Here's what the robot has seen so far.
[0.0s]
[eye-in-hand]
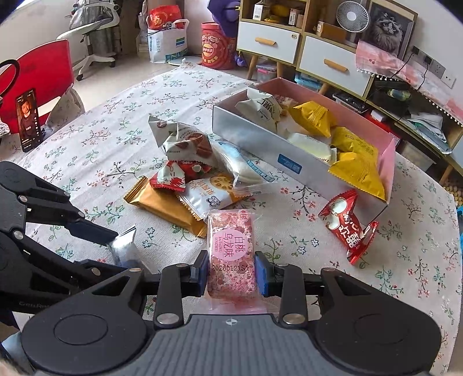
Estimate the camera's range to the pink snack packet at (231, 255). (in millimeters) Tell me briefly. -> Its depth is about 135 mm.
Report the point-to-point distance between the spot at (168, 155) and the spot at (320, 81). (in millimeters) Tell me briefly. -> roughly 1080 mm
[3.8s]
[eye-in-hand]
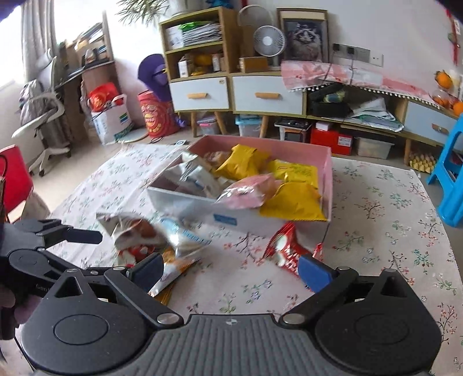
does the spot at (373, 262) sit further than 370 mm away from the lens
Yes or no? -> no
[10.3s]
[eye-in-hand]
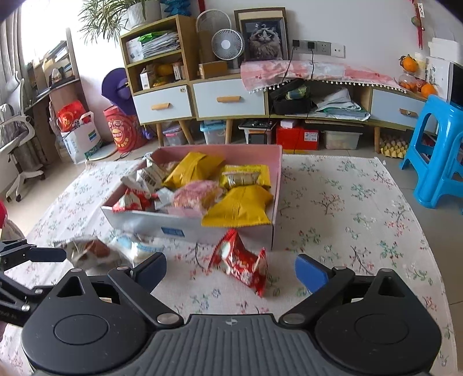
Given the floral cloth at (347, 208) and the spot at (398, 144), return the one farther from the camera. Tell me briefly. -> The spot at (398, 144).
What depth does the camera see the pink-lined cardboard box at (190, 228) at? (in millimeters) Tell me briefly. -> Somewhere near 250 mm.
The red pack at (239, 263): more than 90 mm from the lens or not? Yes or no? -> yes
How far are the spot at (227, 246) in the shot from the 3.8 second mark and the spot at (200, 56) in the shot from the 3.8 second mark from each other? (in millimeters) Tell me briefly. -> My estimate is 1260 mm.
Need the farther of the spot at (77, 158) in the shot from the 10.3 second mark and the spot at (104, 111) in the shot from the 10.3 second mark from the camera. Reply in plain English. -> The spot at (77, 158) in the shot from the 10.3 second mark.
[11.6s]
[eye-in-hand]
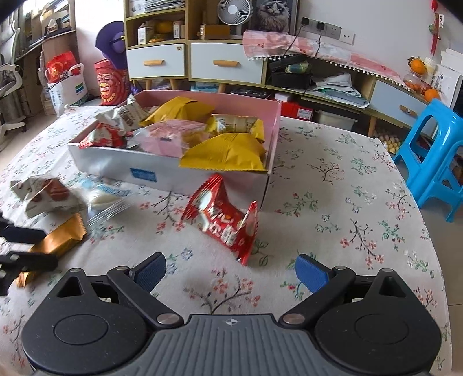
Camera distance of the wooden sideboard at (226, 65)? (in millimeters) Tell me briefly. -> Estimated at 877 mm.
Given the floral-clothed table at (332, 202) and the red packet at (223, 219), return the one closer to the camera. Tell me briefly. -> Looks like the red packet.
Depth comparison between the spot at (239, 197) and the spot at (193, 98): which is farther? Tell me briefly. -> I think the spot at (193, 98).
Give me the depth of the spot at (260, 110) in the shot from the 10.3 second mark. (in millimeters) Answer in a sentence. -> The spot at (260, 110) in the shot from the 10.3 second mark sits about 1009 mm away.
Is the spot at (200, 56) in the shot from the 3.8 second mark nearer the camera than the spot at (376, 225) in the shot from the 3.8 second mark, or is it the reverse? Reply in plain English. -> The spot at (376, 225) in the shot from the 3.8 second mark, it seems.
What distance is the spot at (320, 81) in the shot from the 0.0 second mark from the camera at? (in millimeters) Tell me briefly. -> 938 mm or so.
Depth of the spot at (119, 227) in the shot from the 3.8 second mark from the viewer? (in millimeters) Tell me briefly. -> I'd estimate 253 mm.
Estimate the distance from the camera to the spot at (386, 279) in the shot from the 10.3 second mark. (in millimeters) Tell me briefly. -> It's 72 mm away.
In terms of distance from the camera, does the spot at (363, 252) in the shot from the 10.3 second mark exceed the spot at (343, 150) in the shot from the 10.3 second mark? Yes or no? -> no
